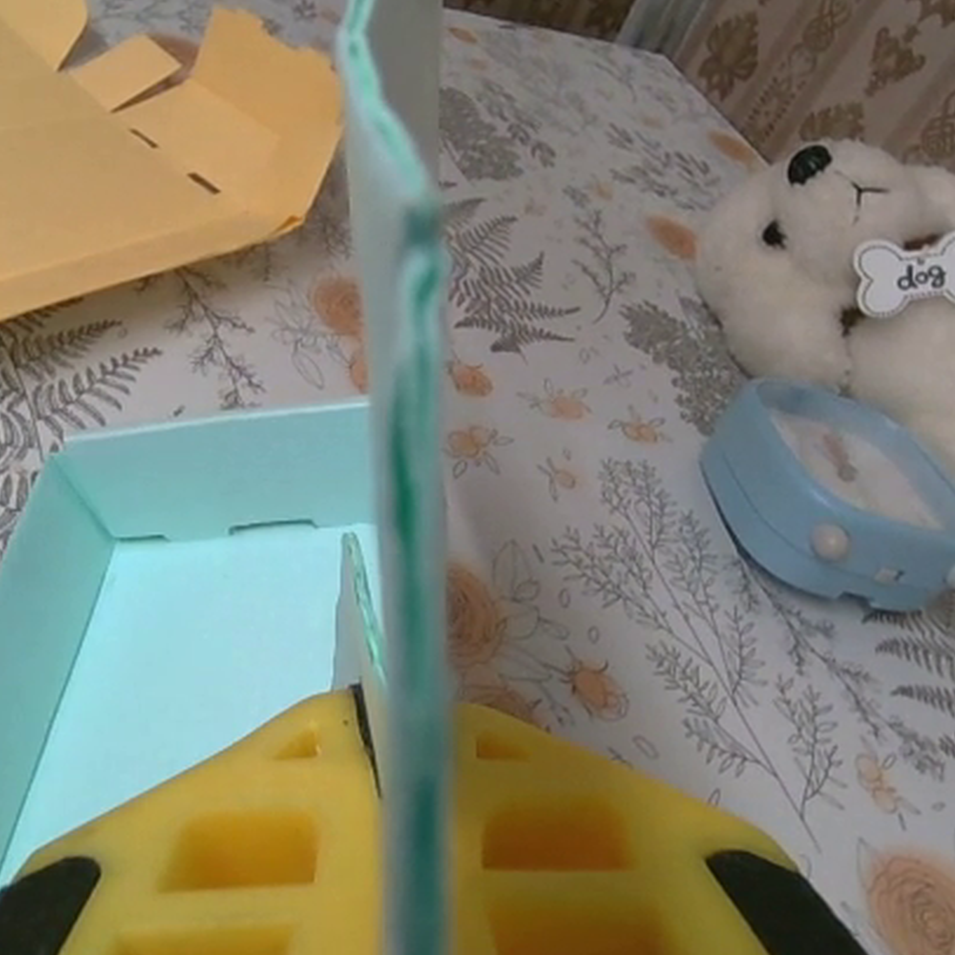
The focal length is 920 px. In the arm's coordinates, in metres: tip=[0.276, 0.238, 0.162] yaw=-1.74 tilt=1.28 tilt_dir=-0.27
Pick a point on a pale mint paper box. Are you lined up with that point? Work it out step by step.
Pale mint paper box: at (172, 601)
Where the gripper would land if it went straight down: below the image
Error right in the image ≈ -0.017 m
Error up in the image ≈ 0.102 m
Image right, in the arm's axes = (cos(yaw), sin(yaw)) = (cos(-1.74), sin(-1.74)) = (-0.168, -0.986)
Image up, in the arm's axes = (-sin(yaw), cos(yaw)) = (0.986, -0.168)
Move = error right × image right + error up × image up = -0.017 × (-0.168, -0.986) + 0.102 × (0.986, -0.168) = (0.103, 0.000) m
New position = tip + move = (0.276, 0.238) + (0.103, 0.000) = (0.379, 0.238) m
Length of the move = √(0.103² + 0.000²) = 0.103 m
Lined up (within 0.02 m)? 0.103 ≥ 0.02, so no
